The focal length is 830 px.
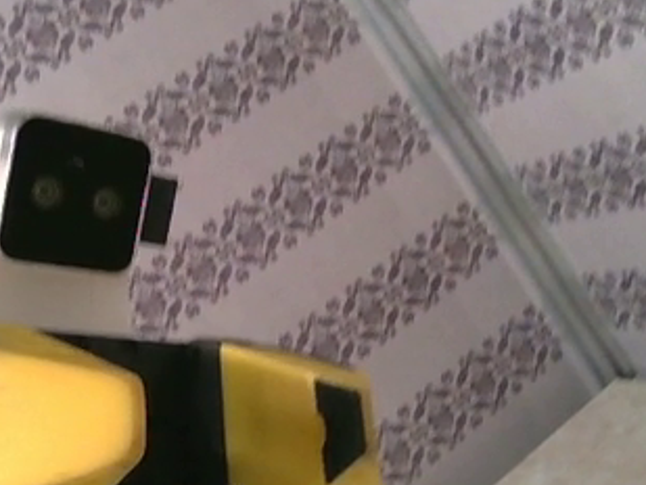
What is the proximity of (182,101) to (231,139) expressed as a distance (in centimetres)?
6.0

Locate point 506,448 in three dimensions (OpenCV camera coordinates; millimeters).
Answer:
(191, 216, 878)

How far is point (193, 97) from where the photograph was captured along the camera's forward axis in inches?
31.63

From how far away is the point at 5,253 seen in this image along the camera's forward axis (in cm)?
21.9

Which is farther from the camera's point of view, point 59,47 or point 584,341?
point 584,341

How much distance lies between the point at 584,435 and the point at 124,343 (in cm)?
67.6

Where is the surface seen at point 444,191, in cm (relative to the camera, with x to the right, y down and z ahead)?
(12.5, -5.4, 88.4)

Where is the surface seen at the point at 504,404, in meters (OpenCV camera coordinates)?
(0.191, 0.172, 0.891)

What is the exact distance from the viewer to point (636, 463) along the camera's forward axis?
72.0 cm

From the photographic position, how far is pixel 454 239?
88.5cm

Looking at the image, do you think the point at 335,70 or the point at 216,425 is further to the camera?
the point at 335,70

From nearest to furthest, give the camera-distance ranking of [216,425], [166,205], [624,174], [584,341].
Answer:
[216,425] → [166,205] → [624,174] → [584,341]

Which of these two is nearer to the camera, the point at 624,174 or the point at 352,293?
the point at 624,174

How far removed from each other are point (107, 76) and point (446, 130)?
1.147 ft

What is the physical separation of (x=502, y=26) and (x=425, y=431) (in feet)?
1.330

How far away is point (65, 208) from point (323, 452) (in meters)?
0.101

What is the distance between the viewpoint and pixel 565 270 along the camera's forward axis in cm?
89.3

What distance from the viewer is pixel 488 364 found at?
888 mm

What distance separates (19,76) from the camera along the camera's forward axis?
0.750m

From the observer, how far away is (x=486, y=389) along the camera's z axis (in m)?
0.885

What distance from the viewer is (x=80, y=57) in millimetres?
770

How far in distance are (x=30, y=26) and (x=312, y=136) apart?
11.59 inches

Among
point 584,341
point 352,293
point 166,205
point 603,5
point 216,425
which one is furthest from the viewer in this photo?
point 584,341
